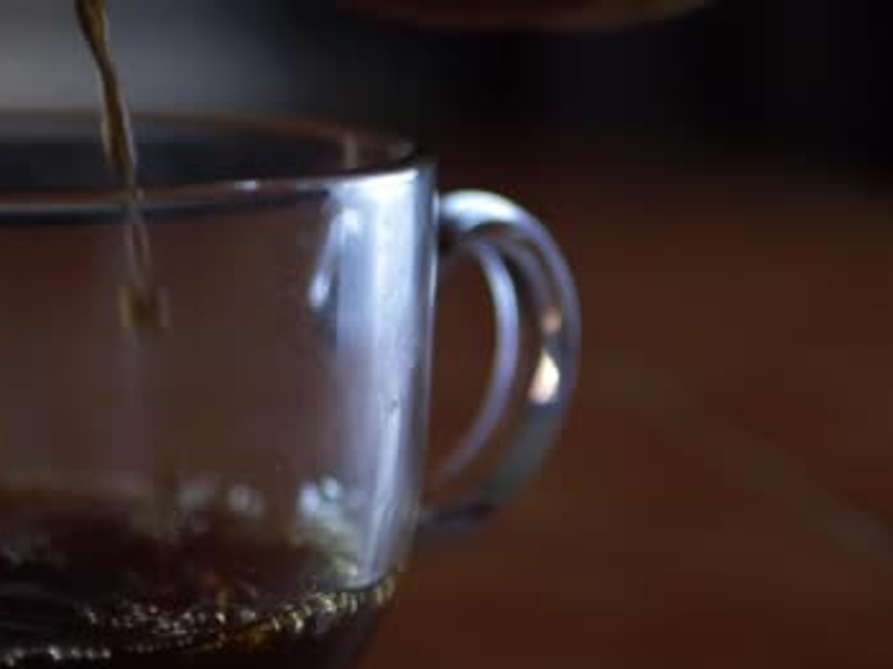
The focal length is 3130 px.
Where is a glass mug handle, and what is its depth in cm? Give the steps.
Position in the image: (511, 379)
Opposite edges: (488, 517), (521, 208)
Span in the image = √((521 - 488)² + (517 - 208)²) = 311 px
Actual span ≈ 3.8 cm
Depth = focal length × actual span / span in the image = 3130 × 3.8 / 311 = 38.2 cm
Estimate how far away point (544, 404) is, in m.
0.385
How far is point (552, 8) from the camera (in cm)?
39.2
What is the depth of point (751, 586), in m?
0.434
